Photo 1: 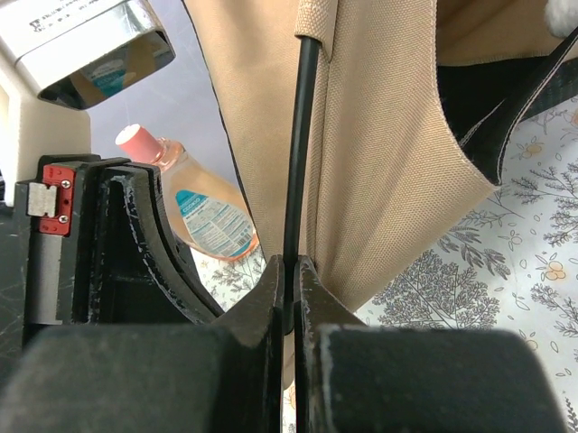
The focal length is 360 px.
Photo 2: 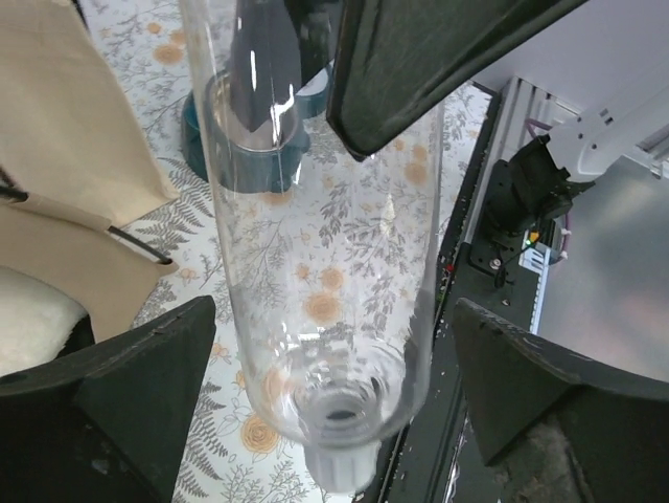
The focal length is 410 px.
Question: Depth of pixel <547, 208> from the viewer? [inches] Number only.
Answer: 19.4

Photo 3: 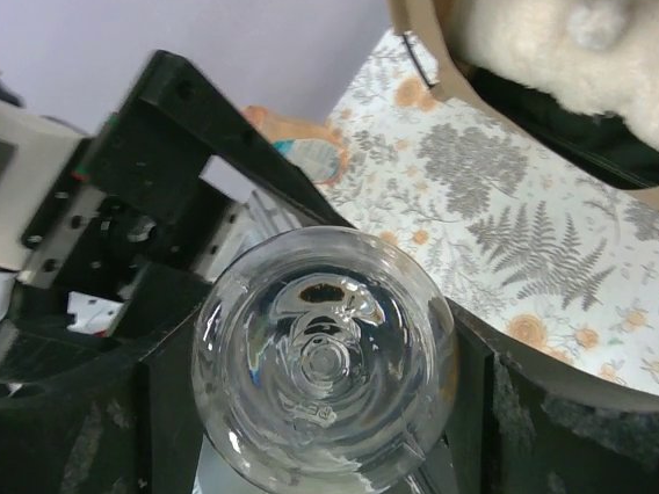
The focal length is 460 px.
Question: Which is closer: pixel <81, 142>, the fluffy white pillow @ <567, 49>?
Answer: pixel <81, 142>

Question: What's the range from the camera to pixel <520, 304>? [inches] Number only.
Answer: 18.5

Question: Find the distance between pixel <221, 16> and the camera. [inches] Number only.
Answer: 24.7

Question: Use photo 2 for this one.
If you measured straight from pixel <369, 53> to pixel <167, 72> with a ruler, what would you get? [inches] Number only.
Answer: 23.2

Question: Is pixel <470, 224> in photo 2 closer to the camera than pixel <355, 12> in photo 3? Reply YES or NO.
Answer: YES

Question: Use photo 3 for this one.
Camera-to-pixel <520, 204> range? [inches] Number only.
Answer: 19.3

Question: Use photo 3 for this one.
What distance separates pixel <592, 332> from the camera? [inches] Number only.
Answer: 16.5

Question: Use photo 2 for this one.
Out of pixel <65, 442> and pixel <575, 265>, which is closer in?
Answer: pixel <65, 442>

